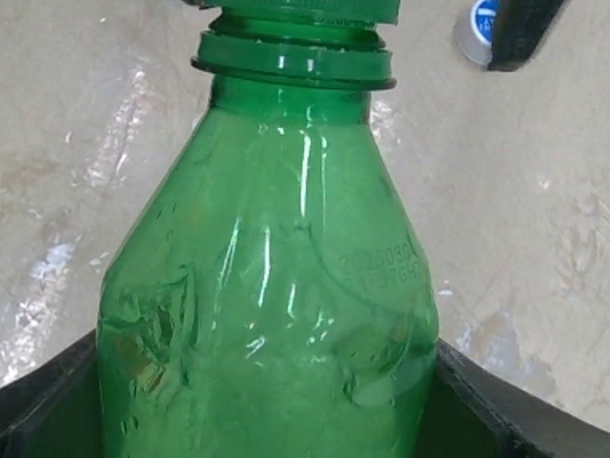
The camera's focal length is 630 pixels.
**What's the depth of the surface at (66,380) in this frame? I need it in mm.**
102 mm.

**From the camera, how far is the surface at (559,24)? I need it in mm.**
329 mm.

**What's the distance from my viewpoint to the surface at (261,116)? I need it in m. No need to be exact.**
0.09 m.

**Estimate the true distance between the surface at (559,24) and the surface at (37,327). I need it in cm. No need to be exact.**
29 cm.

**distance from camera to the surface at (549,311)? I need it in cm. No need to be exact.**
30 cm.

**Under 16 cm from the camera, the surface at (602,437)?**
Yes.

